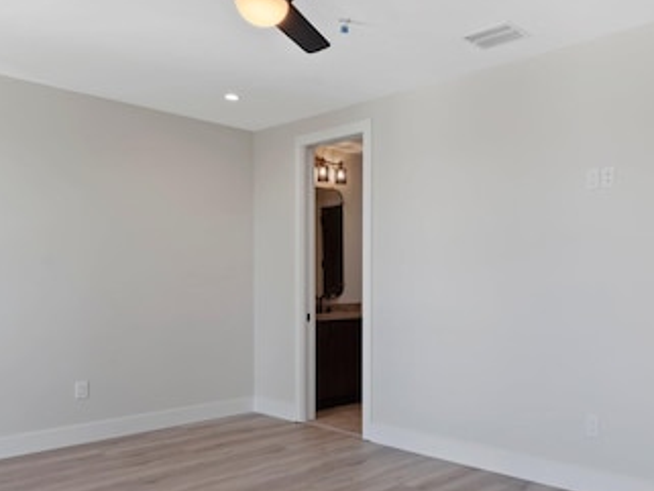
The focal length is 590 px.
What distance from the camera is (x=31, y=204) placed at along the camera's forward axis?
15.6ft

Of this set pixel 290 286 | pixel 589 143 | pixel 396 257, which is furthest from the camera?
pixel 290 286

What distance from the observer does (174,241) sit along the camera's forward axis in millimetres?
5395

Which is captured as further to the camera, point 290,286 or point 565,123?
point 290,286

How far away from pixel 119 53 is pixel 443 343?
2.72 meters

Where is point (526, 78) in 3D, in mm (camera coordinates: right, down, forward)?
(1237, -1025, 3564)

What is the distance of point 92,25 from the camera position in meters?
3.64

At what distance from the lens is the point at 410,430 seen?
414cm

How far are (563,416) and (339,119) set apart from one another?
293cm

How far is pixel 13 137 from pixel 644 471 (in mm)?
4619

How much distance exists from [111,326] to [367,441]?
2190 millimetres

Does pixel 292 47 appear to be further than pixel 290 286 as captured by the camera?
No

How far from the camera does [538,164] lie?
11.3 feet

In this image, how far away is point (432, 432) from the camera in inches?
157

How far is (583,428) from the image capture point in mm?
3080

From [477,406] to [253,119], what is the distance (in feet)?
10.5

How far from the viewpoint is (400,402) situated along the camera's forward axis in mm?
4241

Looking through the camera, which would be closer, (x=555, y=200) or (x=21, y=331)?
(x=555, y=200)

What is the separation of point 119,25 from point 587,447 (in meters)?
3.47

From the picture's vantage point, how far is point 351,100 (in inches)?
187

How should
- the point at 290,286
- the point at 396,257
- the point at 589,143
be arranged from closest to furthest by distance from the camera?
the point at 589,143
the point at 396,257
the point at 290,286

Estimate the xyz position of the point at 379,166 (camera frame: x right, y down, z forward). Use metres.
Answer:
(0.43, -0.59, 4.53)

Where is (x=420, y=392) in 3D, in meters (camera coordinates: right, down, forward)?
(0.68, 1.04, 4.10)
